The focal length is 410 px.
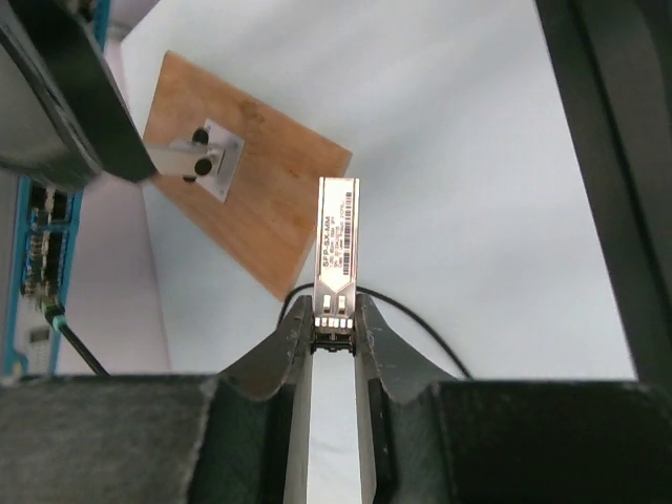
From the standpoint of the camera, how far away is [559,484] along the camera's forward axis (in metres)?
0.029

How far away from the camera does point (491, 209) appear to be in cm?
41.1

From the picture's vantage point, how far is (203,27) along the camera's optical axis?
0.645m

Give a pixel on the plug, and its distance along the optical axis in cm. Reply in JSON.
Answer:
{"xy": [338, 244], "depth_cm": 14.0}

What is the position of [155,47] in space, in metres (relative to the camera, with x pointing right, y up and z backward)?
(-0.325, 0.367, -0.719)

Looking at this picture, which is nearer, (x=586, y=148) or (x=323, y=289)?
(x=323, y=289)

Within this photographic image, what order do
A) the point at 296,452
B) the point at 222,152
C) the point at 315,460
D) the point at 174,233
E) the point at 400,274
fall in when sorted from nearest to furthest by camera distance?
the point at 296,452
the point at 400,274
the point at 315,460
the point at 222,152
the point at 174,233

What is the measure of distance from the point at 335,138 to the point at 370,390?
473mm

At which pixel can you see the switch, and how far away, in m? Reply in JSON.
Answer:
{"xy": [42, 252], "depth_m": 0.327}

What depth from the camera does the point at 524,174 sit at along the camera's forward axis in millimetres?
392

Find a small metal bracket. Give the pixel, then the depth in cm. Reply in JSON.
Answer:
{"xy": [200, 163], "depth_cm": 56.1}

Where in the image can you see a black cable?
[82, 351]

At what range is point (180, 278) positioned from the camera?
0.708 meters

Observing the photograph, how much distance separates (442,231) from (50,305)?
37.8 centimetres

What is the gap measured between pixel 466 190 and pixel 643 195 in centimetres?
14.9

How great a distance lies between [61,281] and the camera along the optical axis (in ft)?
1.155

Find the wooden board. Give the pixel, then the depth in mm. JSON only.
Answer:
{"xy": [252, 200], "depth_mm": 584}

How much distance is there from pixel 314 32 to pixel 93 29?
0.307 m

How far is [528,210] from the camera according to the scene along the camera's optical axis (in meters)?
0.391

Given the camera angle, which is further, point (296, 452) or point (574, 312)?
point (574, 312)

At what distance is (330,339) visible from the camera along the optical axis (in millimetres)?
130

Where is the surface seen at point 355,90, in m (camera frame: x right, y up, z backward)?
(0.019, 0.198, -0.492)
